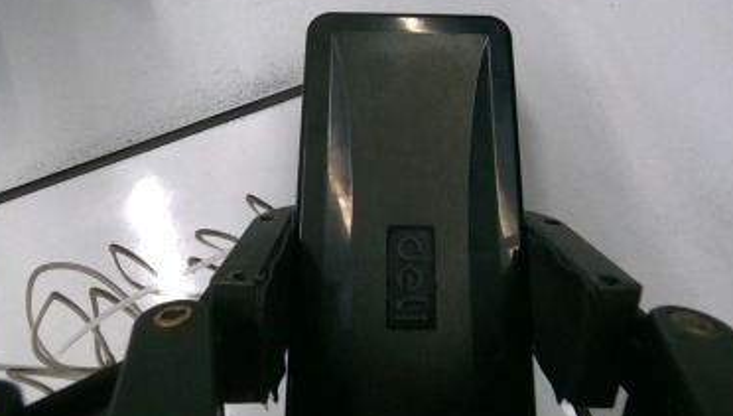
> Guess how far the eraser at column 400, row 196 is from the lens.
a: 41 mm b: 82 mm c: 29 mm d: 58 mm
b
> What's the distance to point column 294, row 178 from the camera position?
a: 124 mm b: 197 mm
a
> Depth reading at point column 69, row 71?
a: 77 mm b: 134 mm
b
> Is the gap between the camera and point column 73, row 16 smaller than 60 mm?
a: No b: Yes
a
